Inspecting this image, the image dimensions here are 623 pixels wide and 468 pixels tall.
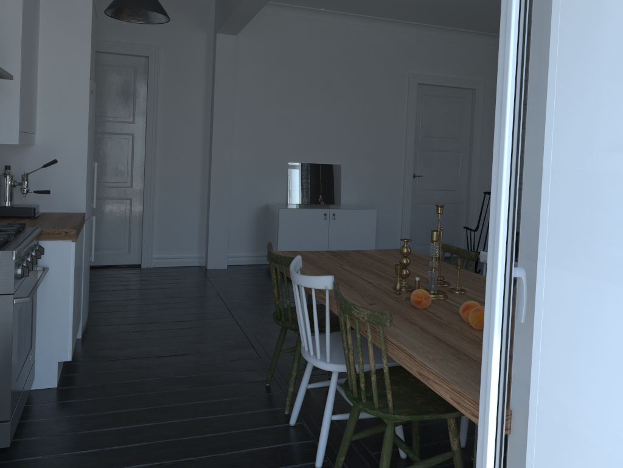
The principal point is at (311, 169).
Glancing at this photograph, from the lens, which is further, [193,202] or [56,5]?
[193,202]

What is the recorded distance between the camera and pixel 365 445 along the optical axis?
98.7 inches

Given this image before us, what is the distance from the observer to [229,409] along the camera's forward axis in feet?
9.17

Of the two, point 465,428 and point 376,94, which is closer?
point 465,428

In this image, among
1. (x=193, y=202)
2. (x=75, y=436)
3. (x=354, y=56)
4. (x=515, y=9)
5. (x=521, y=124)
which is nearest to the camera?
(x=515, y=9)

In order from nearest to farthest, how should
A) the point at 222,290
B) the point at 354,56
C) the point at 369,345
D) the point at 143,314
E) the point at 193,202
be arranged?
1. the point at 369,345
2. the point at 143,314
3. the point at 222,290
4. the point at 193,202
5. the point at 354,56

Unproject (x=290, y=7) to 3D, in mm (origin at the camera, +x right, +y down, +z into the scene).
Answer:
(-251, -1936, 6397)

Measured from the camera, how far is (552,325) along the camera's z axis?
14.3 meters

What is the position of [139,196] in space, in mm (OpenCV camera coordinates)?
(-1932, 297, 6023)

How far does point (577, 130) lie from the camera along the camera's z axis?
15052 mm

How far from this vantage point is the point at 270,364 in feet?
11.2

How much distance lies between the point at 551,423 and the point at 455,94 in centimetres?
1029

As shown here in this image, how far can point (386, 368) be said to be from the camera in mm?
1873

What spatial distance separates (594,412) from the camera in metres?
13.5

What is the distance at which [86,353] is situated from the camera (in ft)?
11.3

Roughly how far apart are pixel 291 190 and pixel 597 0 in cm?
1249

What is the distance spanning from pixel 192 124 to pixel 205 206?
3.13ft

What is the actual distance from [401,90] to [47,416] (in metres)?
5.51

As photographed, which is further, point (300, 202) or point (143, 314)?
point (300, 202)

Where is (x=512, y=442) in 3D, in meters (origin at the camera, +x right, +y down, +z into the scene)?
(4.88, 6.59, 12.99)

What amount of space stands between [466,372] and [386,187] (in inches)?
214

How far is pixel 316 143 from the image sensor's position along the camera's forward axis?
6.65 m

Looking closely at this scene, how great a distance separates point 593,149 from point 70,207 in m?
14.8
